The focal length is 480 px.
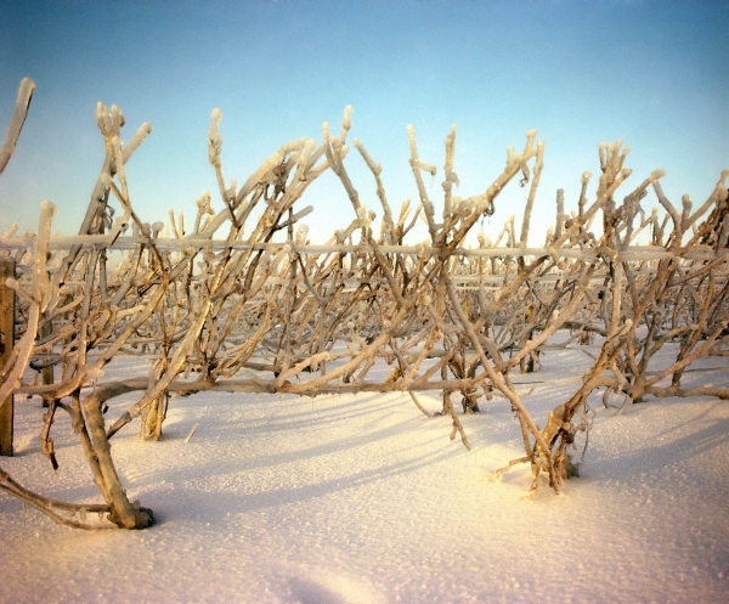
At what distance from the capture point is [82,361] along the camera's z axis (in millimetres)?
1404

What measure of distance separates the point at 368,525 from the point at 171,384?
86 cm

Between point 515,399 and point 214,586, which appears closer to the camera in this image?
point 214,586

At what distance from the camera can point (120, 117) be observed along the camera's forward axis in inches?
48.4

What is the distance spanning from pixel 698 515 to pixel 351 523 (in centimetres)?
123

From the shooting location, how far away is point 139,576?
1.31 meters

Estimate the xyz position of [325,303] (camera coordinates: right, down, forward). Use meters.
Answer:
(-0.18, 0.01, 2.23)

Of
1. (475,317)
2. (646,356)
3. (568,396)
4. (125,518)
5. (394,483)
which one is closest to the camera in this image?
(125,518)

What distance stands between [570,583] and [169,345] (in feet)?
5.77

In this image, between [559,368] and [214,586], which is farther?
[559,368]

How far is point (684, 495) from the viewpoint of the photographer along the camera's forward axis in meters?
1.88

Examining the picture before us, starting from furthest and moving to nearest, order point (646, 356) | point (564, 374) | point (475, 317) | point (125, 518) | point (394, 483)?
point (564, 374) > point (475, 317) > point (646, 356) > point (394, 483) > point (125, 518)

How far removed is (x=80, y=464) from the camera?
2408 millimetres

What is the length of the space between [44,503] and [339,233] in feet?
4.64

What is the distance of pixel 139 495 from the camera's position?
1.99m

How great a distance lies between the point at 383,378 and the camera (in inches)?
243

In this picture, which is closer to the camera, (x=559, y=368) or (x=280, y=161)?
(x=280, y=161)

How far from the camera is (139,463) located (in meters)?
2.43

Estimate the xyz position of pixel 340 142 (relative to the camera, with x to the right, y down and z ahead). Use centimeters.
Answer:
(-6, -42, 125)

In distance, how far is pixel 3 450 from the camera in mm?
2566

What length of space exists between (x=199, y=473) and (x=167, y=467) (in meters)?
0.21

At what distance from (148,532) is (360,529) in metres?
0.71

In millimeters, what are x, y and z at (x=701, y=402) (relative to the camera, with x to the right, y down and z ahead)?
(2366, 708, 3359)
